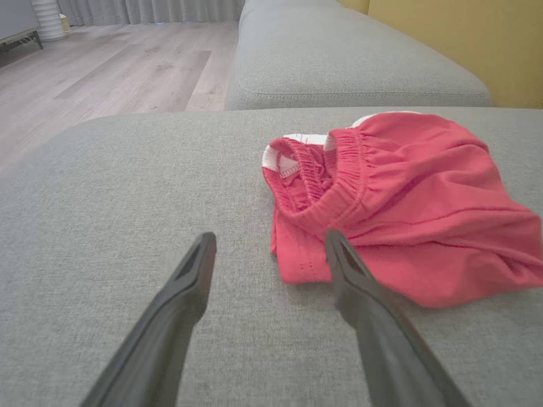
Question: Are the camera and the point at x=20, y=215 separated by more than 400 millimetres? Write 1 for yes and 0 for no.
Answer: 0

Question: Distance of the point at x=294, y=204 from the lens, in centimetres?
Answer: The point at x=294, y=204 lies at roughly 18.2 centimetres from the camera.

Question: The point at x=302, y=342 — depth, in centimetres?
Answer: Looking through the camera, the point at x=302, y=342 is about 14.0 centimetres away.

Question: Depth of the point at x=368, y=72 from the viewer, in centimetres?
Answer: The estimated depth of the point at x=368, y=72 from the camera is 55.4 centimetres.

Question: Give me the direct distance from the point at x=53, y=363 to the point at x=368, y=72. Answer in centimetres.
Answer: As the crow flies, the point at x=53, y=363 to the point at x=368, y=72 is 62.2 centimetres.

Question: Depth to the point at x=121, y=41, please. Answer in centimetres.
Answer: From the viewpoint of this photo, the point at x=121, y=41 is 237.2 centimetres away.

